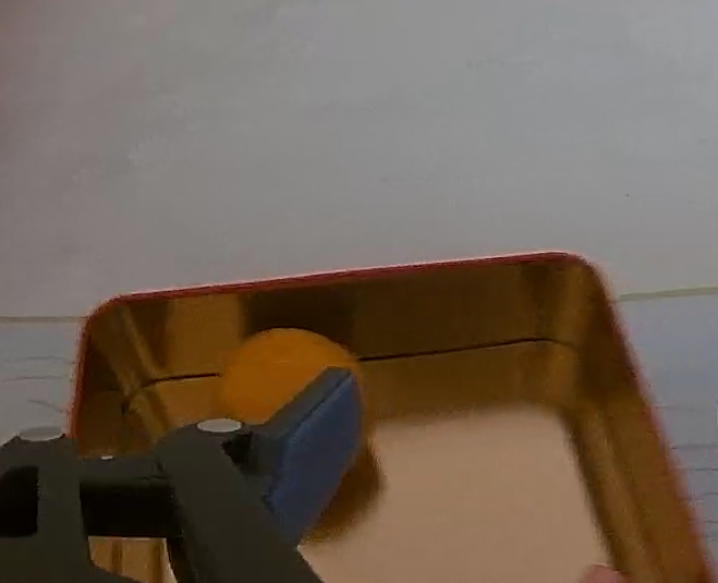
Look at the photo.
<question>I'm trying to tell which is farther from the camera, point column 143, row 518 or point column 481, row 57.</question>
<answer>point column 481, row 57</answer>
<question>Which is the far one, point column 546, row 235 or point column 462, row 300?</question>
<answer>point column 546, row 235</answer>
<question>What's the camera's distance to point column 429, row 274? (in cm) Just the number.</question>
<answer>27.6</answer>
